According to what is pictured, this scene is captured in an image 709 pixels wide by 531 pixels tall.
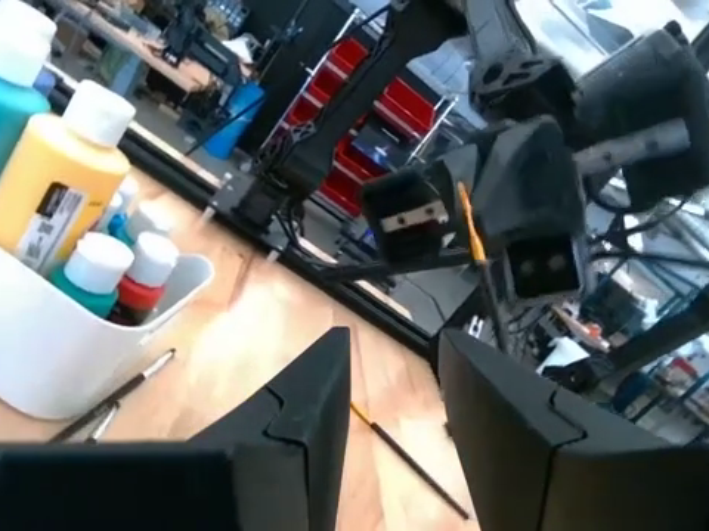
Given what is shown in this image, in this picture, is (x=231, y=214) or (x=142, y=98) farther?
(x=142, y=98)

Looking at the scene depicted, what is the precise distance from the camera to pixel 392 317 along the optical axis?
0.80 metres

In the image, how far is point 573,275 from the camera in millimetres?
284

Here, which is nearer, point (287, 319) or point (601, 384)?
point (287, 319)

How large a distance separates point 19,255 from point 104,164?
2.48 inches

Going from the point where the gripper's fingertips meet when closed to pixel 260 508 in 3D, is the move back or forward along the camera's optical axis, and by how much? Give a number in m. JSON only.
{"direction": "back", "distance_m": 0.067}

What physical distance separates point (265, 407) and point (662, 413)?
5811mm

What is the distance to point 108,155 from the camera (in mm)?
245

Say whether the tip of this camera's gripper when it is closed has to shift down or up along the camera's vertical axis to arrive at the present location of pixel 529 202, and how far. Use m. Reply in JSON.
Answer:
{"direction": "up", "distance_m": 0.052}

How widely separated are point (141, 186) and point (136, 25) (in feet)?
5.52

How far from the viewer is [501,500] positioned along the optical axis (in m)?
0.07

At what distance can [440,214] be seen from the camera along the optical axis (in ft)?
0.98

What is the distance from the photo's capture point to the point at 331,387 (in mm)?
77

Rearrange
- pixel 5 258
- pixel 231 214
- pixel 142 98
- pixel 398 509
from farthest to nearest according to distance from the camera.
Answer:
1. pixel 142 98
2. pixel 231 214
3. pixel 398 509
4. pixel 5 258

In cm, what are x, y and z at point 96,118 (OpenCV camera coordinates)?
(-12.5, -7.1, 23.0)

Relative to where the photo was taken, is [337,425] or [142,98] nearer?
[337,425]

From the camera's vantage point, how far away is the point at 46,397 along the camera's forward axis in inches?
10.07

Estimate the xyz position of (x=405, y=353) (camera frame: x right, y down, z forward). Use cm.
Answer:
(7.9, 13.6, 74.1)

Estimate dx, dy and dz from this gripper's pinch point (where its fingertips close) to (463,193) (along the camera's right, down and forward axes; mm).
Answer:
(41, -54, 115)

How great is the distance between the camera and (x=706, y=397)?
14.984ft

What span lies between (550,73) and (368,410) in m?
0.36

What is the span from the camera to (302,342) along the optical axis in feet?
1.78

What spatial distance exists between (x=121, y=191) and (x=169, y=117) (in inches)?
147.08

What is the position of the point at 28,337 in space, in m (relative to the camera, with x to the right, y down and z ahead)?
(-0.166, 0.036, 0.241)

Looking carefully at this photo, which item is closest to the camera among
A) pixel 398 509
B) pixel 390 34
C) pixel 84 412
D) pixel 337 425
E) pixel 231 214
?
pixel 337 425

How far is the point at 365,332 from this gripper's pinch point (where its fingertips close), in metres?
0.60

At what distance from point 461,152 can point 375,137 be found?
4494 millimetres
